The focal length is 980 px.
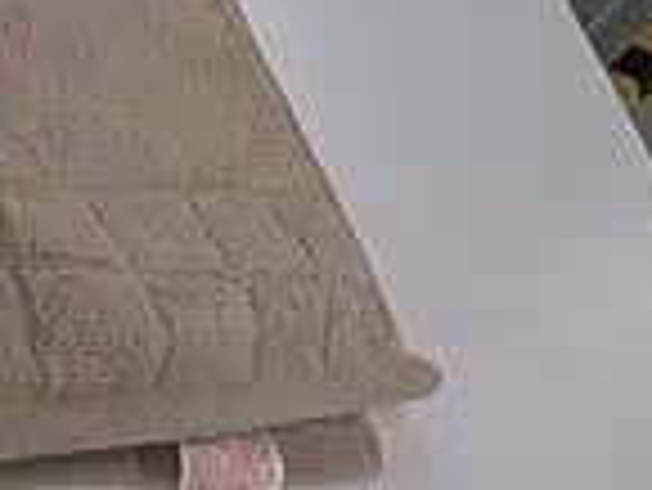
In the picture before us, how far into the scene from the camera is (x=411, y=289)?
1.074 feet

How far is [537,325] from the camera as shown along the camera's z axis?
1.187 ft

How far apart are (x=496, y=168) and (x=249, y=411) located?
0.20m

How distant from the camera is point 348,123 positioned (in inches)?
14.17

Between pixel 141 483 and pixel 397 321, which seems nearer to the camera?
pixel 141 483

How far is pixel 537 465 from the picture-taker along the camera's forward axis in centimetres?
31.4

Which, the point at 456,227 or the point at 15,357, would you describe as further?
the point at 456,227

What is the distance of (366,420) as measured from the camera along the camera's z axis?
27.6 centimetres

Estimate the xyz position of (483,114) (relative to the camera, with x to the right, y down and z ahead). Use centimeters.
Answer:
(6.8, -5.5, 42.7)

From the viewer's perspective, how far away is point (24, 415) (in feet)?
0.67

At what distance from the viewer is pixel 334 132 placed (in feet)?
1.16

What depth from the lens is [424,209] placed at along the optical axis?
0.36 metres

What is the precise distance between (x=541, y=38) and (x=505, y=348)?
0.23 meters

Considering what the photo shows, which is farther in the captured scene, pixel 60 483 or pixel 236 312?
pixel 236 312

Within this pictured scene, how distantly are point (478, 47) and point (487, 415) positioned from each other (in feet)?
0.69

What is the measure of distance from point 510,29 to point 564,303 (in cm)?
17.1

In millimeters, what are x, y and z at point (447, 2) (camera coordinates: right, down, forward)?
(57, -113, 469)

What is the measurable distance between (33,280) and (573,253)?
25.3 cm

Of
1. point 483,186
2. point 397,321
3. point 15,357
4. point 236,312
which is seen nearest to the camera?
point 15,357

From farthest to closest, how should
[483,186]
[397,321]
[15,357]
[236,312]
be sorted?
[483,186] > [397,321] > [236,312] > [15,357]

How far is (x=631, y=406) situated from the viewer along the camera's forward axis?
14.55 inches

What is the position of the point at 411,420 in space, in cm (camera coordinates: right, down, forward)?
(2.6, 5.3, 29.1)

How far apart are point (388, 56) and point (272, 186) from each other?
12.9cm
